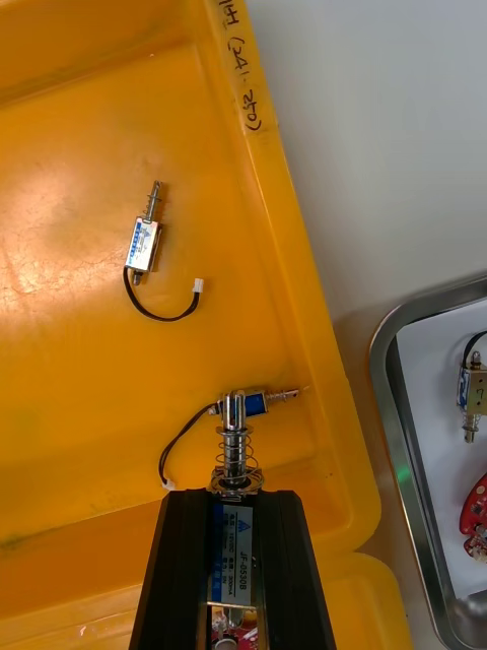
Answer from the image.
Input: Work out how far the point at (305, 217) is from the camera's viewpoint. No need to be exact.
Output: 24cm.
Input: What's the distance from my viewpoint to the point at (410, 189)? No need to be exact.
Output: 24cm.
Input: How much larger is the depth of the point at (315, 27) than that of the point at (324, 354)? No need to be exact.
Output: 4cm.
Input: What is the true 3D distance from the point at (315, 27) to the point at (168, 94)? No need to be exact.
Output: 9cm.
